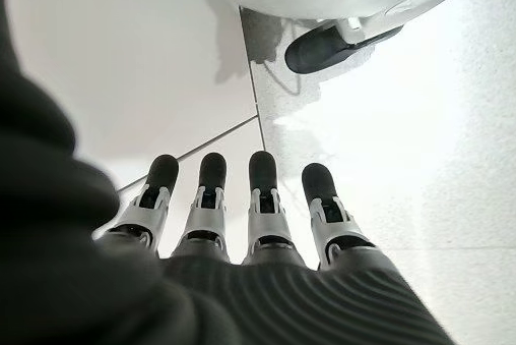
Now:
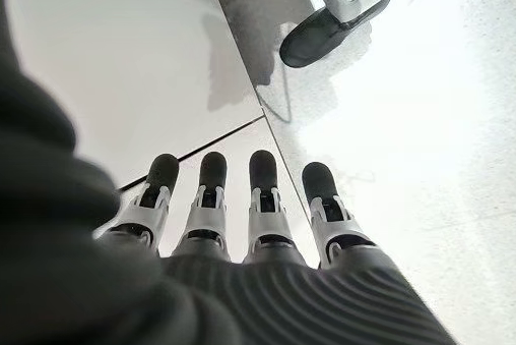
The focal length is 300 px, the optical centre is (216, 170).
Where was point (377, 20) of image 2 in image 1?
[380, 44]
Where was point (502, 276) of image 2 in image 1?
[439, 301]
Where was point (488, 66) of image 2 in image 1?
[474, 113]
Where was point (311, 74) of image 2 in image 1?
[309, 82]
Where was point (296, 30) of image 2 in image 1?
[305, 35]
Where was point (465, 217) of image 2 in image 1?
[420, 244]
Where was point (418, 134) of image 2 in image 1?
[397, 162]
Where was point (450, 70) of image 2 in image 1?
[440, 109]
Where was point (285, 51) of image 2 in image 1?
[291, 55]
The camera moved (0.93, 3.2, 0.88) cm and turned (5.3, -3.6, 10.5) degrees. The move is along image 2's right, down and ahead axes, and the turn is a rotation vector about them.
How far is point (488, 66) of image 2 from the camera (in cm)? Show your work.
In image 1: (474, 113)
Lens distortion: small
Corrected for the turn = (474, 113) rotated by (-5.3, 3.6, -10.5) degrees = (490, 90)
Disparity in y = 90 - 66 = 24 px
Pixels from centre = 90 - 170 = -80 px
Depth = (focal length × move down - pixels from centre × move ahead) / disparity = (300 × 3.2 - (-80) × 0.88) / 24 = (960 - (-70.4)) / 24 = 1030.4 / 24 = 42.9 cm
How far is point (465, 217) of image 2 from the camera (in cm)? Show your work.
In image 1: (420, 244)
Lens distortion: small
Corrected for the turn = (420, 244) rotated by (-5.3, 3.6, -10.5) degrees = (468, 235)
Disparity in y = 235 - 217 = 18 px
Pixels from centre = 235 - 170 = 65 px
Depth = (focal length × move down - pixels from centre × move ahead) / disparity = (300 × 3.2 - 65 × 0.88) / 18 = (960 - 57.2) / 18 = 902.8 / 18 = 50.2 cm
